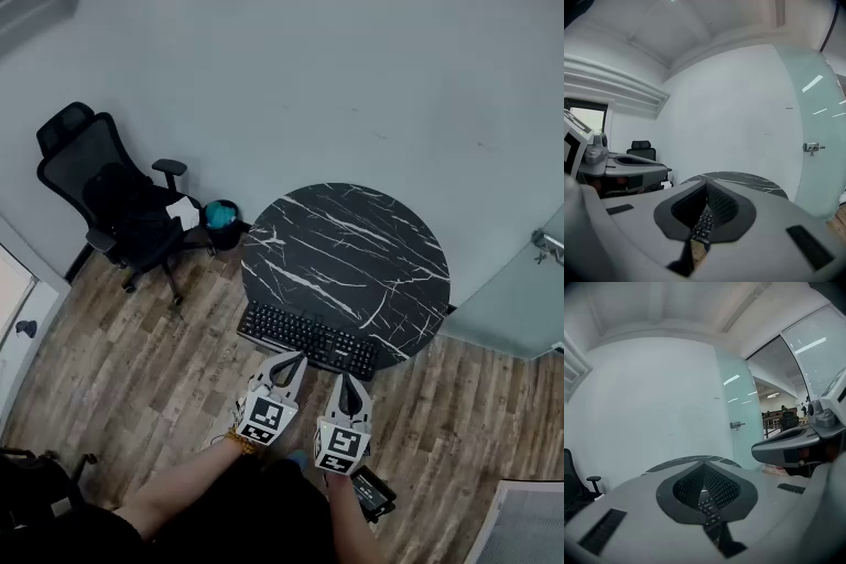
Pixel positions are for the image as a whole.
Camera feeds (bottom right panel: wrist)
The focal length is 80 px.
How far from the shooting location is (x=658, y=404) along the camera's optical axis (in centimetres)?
85.6

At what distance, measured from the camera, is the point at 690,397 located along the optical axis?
101.3cm

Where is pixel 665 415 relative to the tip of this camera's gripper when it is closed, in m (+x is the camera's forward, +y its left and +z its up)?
(0.774, 0.443, 0.141)

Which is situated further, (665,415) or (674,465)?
(665,415)

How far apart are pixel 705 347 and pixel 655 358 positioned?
89.6cm

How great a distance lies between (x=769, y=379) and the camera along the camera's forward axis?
229.0 centimetres

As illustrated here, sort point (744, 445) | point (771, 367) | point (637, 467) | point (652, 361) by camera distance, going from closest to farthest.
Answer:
point (637, 467) < point (652, 361) < point (744, 445) < point (771, 367)

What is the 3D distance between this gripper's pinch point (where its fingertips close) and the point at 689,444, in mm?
892

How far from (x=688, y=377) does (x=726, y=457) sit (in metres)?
1.247

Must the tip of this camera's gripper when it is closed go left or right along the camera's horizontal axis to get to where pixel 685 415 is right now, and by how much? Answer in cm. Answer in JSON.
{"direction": "left", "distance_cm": 24.4}

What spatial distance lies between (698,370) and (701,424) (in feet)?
2.572

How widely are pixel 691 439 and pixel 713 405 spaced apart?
54.0 cm

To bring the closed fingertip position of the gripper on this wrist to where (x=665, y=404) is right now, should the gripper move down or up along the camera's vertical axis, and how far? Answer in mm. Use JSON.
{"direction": "up", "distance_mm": 263}

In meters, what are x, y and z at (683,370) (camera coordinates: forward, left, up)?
(1.005, 0.287, 0.719)

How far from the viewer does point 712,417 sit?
3.633 feet

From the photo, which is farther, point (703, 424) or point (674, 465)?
point (703, 424)

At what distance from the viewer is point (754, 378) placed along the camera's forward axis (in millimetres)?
2015

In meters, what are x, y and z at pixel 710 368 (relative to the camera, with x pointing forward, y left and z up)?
(1.175, -0.094, 0.866)

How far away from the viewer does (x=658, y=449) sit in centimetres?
82.1

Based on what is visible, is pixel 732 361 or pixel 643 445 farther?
pixel 732 361

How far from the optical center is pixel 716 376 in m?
1.196

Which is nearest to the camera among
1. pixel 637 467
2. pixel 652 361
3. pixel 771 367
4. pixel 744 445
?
pixel 637 467

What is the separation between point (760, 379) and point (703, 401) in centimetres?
221.6

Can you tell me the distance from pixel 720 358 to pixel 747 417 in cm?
116.5

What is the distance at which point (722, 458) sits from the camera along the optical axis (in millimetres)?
762

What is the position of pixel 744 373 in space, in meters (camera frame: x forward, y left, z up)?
(1.461, -0.792, 0.999)

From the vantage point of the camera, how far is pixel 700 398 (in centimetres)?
106.1
